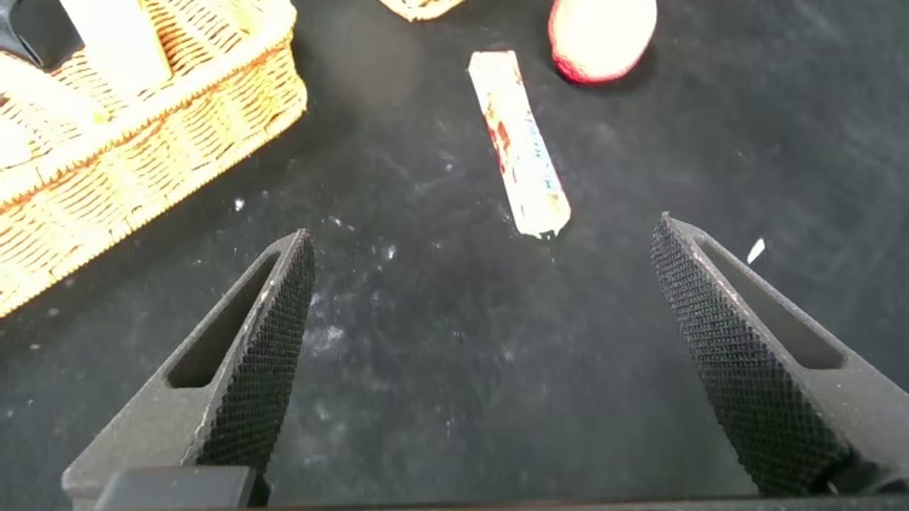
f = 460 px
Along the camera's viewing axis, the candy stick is twenty-eight centimetres out.
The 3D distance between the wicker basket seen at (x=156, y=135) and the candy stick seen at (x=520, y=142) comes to nineteen centimetres.
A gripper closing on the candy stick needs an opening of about three centimetres.
